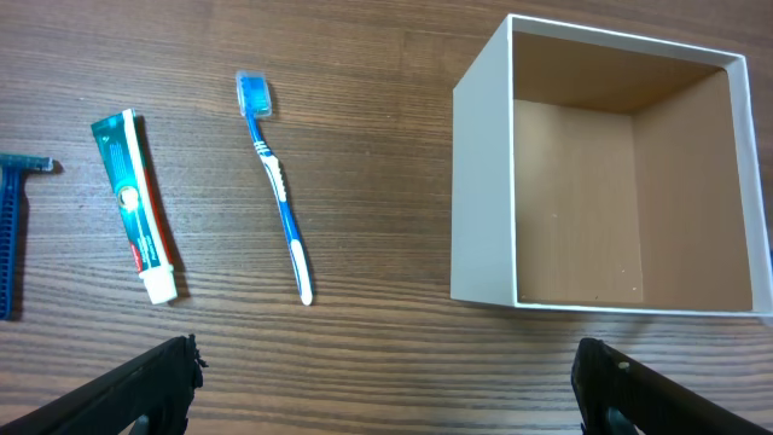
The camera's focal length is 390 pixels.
Question: If the toothpaste tube slid a bit leftward in the camera's view, would the room between it and the gripper become larger or smaller?
Answer: larger

Question: Without any mirroring error, which side of the gripper does the toothpaste tube show up on in the camera image, left or right?
Answer: left

